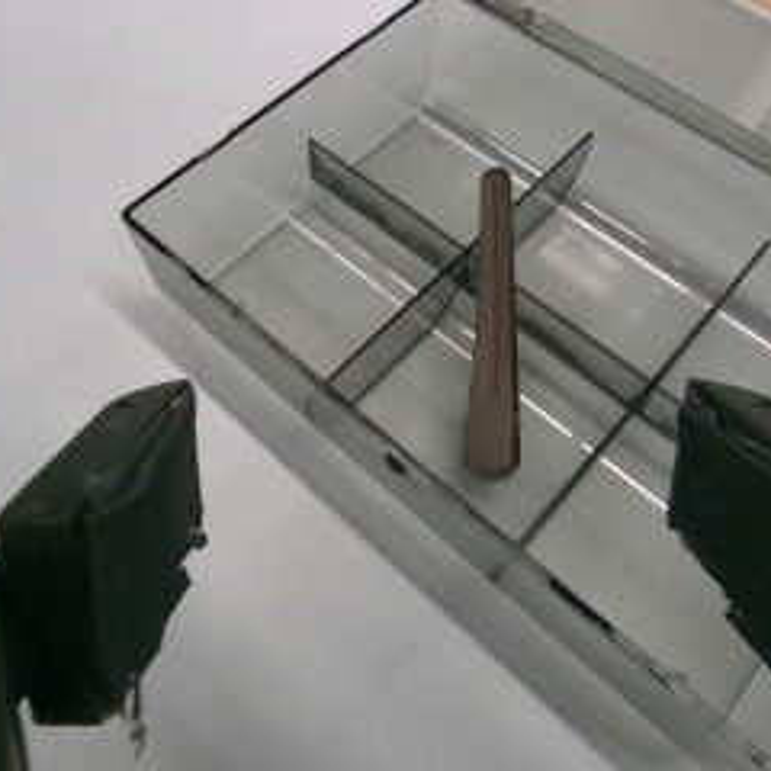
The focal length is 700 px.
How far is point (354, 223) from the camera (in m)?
0.218
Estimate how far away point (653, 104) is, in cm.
20.0
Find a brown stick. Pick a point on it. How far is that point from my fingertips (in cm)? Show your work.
Where the fingertips would meet: pixel (433, 425), depth ≈ 11.2 cm
Brown stick: pixel (496, 393), depth ≈ 17.4 cm
Ahead = object depth − fingertip depth = 17.4 − 11.2 = 6.2 cm
Right of the fingertips ≈ 2.1 cm
Down from the fingertips ≈ -0.4 cm
Straight-line distance = √(ahead² + right² + down²) = √(6.2² + 2.1² + (-0.4)²) = 6.6 cm
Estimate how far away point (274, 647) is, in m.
0.168
